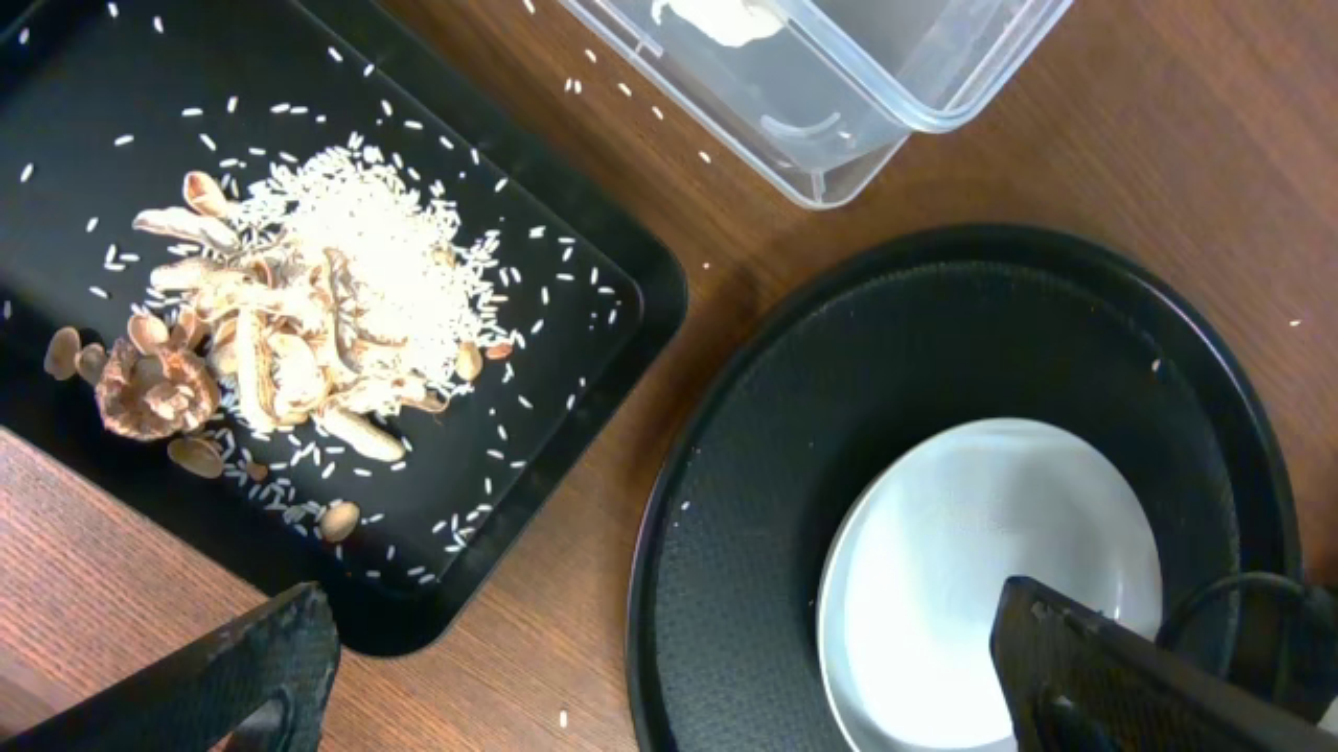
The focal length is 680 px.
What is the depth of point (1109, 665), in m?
0.071
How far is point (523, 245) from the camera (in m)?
0.292
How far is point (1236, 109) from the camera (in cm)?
38.1
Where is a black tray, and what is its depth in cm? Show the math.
Pixel: (105, 76)
Edge pixels: (98, 482), (427, 50)
Span in the image = √((427 − 98)² + (482 − 50)²) = 543 px
Actual span ≈ 19.5 cm
Depth = focal length × actual span ÷ span in the image = 680 × 19.5 ÷ 543 = 24.4 cm
